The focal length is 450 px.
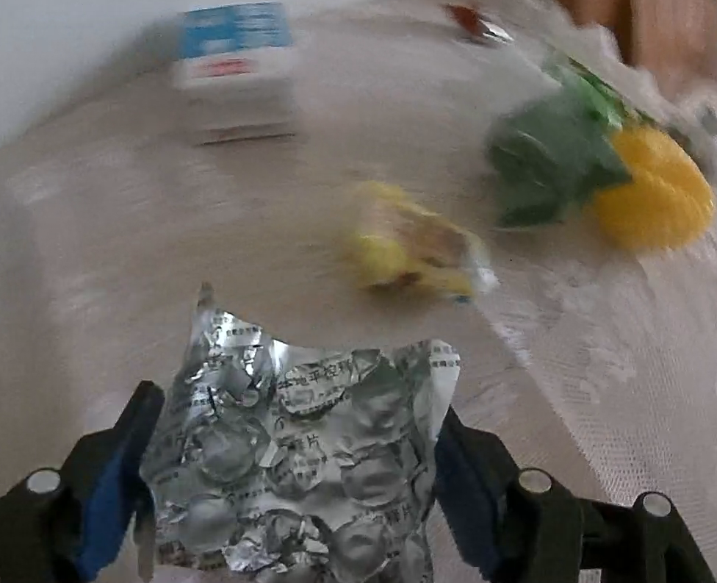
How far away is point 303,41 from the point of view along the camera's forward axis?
0.976 ft

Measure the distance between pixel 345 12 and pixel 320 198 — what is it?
0.726 feet

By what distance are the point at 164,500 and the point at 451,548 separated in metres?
0.106

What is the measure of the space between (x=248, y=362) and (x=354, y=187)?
13.5 cm

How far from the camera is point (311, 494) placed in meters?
0.093

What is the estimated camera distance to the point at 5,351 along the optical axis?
15.4cm

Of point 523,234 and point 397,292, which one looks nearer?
point 397,292

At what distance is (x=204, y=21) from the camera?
234mm

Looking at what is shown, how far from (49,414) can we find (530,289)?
0.711ft

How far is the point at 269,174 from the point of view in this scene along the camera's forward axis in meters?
0.221

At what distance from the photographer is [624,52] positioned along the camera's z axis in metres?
0.461

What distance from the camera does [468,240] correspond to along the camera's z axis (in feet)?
0.601

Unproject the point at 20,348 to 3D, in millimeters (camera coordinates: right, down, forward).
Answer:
(-147, 26, 156)

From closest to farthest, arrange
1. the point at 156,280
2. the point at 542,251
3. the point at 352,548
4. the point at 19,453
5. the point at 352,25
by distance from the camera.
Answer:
the point at 352,548, the point at 19,453, the point at 156,280, the point at 542,251, the point at 352,25

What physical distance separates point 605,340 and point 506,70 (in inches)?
8.76

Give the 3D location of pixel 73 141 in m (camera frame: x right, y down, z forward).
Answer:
(-0.170, -0.092, 0.224)

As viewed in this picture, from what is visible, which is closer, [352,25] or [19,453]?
[19,453]

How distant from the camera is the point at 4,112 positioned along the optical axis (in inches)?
8.25

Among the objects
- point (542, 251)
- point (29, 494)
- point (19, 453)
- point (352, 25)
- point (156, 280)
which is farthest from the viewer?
point (352, 25)

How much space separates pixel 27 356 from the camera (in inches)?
6.11

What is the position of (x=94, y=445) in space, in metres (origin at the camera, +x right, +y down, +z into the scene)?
(-0.055, 0.034, 0.080)

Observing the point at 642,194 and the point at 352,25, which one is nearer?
the point at 642,194

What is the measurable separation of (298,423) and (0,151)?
0.904ft
